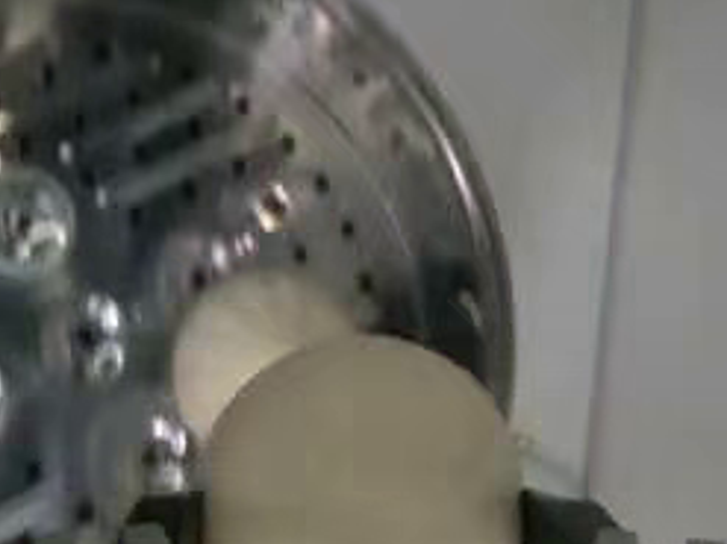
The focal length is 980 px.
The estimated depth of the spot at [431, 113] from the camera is 368 millimetres.
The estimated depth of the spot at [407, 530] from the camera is 216 millimetres.
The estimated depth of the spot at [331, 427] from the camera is 226 millimetres.
